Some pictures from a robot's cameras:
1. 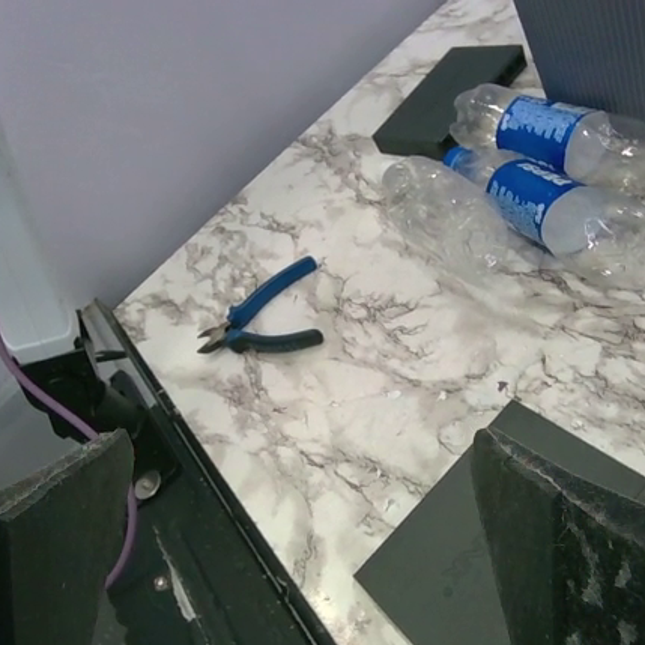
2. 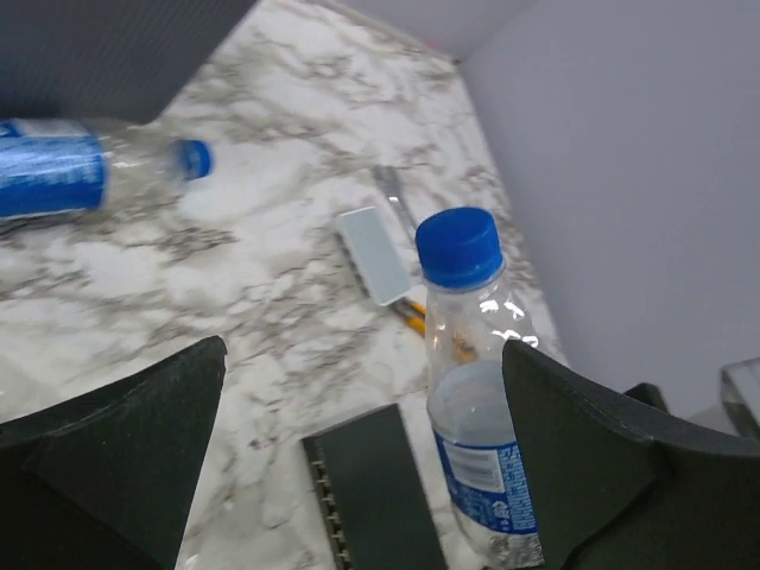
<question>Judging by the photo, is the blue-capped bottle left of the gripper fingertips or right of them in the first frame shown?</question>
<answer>right</answer>
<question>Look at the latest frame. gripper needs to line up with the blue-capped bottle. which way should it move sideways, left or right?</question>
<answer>left</answer>
